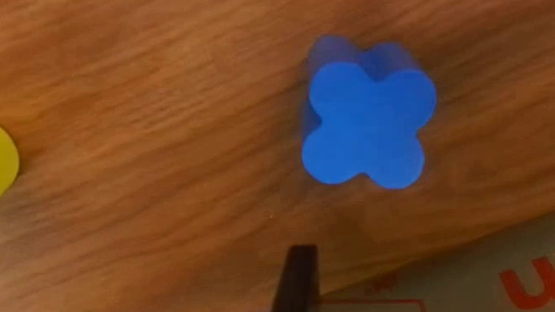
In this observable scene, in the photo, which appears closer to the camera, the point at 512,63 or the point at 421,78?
the point at 421,78

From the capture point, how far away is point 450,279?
0.733ft

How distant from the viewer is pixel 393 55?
19.1 centimetres

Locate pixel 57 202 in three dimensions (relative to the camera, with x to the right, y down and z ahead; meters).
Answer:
(-0.078, 0.017, 0.238)

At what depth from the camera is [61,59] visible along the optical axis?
218 millimetres

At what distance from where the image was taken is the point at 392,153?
0.184 metres

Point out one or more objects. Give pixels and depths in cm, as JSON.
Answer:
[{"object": "blue block", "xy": [366, 123], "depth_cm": 18.1}]

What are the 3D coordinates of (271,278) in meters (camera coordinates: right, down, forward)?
(-0.002, 0.048, 0.243)

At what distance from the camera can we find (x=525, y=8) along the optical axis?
7.84 inches

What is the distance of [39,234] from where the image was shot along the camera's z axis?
0.243 m

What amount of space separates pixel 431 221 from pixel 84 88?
13.1 cm

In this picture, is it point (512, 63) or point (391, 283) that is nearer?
point (512, 63)

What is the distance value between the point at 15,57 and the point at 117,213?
6.2cm

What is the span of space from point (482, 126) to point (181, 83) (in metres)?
0.106

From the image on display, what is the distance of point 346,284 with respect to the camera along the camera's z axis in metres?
0.242

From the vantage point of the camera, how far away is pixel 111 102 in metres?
0.222

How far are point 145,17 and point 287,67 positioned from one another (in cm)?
4.7

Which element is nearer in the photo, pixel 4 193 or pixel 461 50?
pixel 461 50
